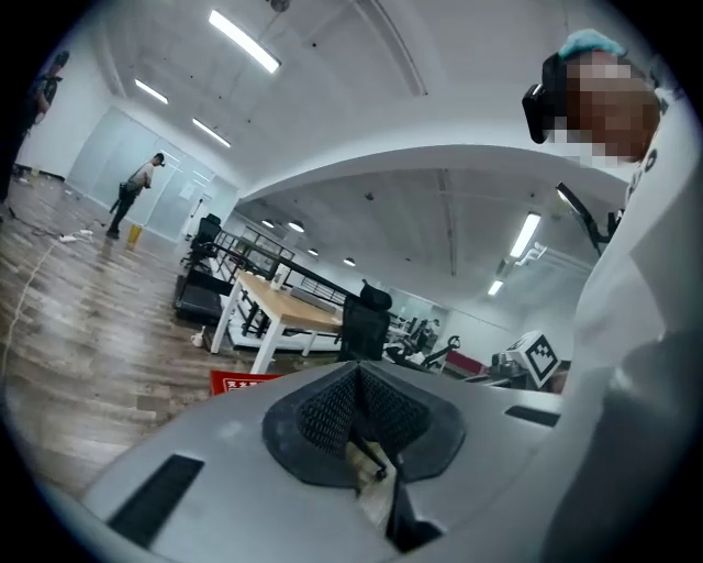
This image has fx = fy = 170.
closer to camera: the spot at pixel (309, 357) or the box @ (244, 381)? The box @ (244, 381).
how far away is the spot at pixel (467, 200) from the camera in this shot 8.3 feet.
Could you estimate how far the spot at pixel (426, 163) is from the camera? 3.7 feet.
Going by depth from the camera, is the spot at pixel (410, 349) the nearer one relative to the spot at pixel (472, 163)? No.
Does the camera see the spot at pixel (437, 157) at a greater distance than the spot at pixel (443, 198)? No.
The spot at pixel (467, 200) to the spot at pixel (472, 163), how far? 7.0 feet.
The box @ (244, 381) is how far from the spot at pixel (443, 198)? 12.0 feet.
